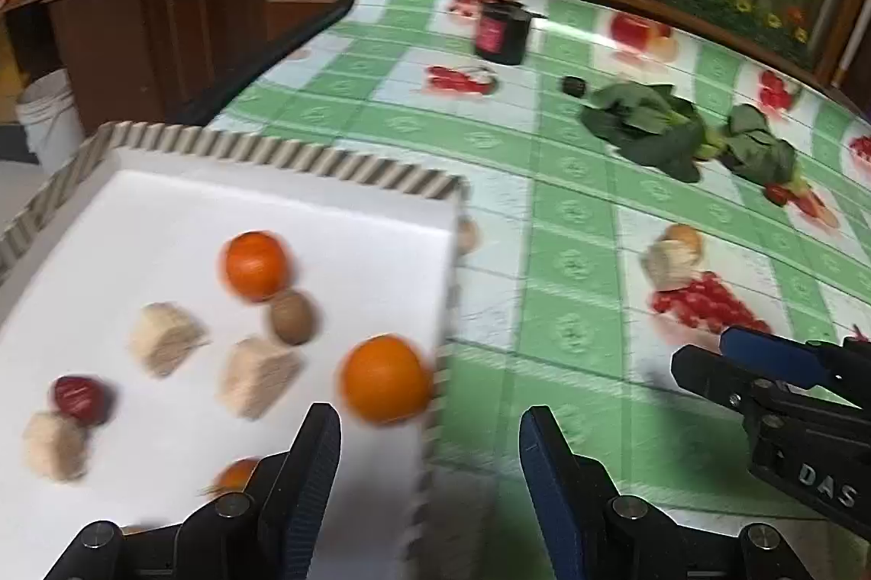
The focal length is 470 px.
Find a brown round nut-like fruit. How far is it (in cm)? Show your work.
Location: (291, 312)
Opposite edges: (280, 293), (304, 342)
Size in pixels = sqrt((304 - 280)^2 + (342 - 293)^2) = 55 px
True size: about 2.3 cm
Distance from the camera = focal length * true size / size in pixels = 470 * 2.3 / 55 = 19.7 cm
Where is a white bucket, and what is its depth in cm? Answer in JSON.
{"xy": [45, 108], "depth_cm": 113.7}
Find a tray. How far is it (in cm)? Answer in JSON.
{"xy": [130, 226], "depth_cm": 22.2}
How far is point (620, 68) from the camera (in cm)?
46.4
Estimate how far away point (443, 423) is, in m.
0.188
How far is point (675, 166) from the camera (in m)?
0.343
